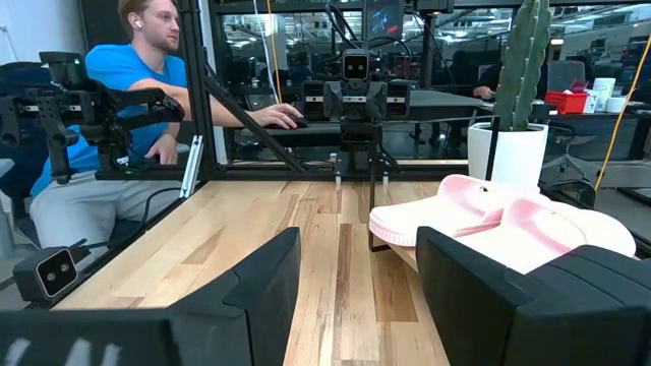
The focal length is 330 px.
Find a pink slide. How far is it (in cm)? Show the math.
Location: (462, 211)
Edges: (369, 227), (517, 190)
Size in the image = √((517 - 369)² + (227 - 190)²) = 153 px
True size ≈ 19.9 cm
Depth = focal length × true size / size in the image = 330 × 19.9 / 153 = 42.9 cm
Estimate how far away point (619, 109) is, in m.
2.253
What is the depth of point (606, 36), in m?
3.395
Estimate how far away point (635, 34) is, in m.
3.358
